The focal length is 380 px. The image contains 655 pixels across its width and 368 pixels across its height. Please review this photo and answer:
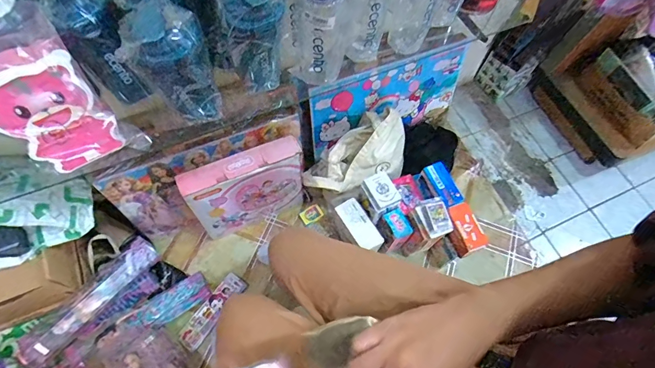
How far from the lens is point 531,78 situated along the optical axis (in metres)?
1.216

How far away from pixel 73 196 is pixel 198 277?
0.355m

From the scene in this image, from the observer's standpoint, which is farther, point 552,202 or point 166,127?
point 552,202

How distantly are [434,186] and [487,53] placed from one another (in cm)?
51.9

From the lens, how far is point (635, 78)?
3.334ft

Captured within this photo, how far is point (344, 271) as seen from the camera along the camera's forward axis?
57.0 cm

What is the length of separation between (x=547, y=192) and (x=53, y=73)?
50.66 inches

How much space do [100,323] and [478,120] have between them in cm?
128.1

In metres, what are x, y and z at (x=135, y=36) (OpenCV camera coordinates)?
(-0.220, -0.169, 0.433)

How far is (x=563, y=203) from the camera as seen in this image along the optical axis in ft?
3.916

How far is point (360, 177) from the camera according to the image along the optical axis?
1.036m

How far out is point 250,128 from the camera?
0.892 metres

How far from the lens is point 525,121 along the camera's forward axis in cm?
127.8

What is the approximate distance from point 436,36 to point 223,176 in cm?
63.1

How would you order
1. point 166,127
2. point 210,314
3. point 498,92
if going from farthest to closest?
point 498,92 → point 210,314 → point 166,127

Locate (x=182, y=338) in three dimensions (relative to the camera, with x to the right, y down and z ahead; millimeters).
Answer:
(-377, 402, 982)

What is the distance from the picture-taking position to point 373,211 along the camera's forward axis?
97.2 centimetres

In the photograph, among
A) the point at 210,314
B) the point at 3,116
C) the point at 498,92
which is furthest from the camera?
the point at 498,92

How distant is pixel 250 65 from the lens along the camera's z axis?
22.29 inches

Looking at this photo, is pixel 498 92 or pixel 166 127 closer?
pixel 166 127

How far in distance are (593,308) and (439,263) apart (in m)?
0.766

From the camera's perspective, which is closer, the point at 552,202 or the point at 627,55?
the point at 627,55

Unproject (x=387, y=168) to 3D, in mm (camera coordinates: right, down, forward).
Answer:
(167, -44, 1041)
